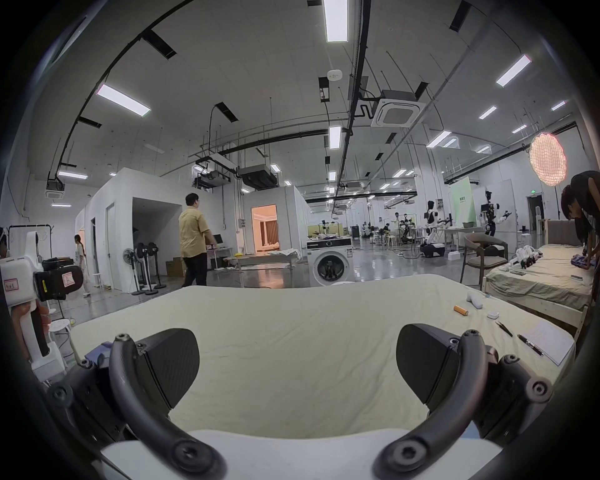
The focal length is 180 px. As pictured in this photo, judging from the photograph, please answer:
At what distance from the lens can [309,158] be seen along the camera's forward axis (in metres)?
9.05

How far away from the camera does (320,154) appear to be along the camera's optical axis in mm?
8705

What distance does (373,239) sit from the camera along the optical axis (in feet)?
26.12

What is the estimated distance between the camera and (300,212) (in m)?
7.92

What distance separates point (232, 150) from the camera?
464.9 centimetres

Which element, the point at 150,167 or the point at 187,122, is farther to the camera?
the point at 150,167

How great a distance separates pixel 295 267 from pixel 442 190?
6561mm

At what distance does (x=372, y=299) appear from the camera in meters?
0.81

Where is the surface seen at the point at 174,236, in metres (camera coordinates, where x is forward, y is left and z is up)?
(5.033, 4.254, 0.138)

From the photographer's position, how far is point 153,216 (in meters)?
5.04

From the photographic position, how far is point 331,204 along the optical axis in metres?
8.58

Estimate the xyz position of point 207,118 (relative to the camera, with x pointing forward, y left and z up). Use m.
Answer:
(4.714, 3.266, 4.257)

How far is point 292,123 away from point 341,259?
19.353ft

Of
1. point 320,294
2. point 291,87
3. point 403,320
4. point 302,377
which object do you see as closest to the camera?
point 302,377

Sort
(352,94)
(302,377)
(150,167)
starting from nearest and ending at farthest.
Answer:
1. (302,377)
2. (352,94)
3. (150,167)

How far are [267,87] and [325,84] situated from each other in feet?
5.63

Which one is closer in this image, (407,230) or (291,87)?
(291,87)

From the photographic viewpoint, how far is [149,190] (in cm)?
371.8

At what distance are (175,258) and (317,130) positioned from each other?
5.83 metres

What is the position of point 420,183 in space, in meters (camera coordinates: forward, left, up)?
(5.970, -4.900, 2.326)

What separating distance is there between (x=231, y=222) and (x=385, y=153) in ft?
29.09

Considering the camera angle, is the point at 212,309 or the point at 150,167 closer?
the point at 212,309

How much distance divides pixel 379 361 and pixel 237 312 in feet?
2.25
